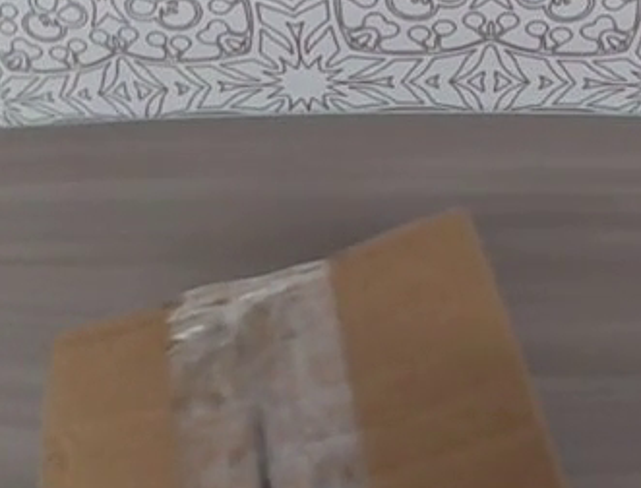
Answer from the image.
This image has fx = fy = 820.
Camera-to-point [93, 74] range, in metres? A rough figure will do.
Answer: 0.54 m
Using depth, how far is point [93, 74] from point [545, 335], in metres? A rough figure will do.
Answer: 0.35 m
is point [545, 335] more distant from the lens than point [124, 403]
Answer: Yes
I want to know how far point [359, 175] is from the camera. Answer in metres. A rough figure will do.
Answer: 0.48 m
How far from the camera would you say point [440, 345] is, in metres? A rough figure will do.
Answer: 0.19 m
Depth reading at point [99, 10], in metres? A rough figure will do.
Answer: 0.50 m
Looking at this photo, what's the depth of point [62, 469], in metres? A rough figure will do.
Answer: 0.19 m
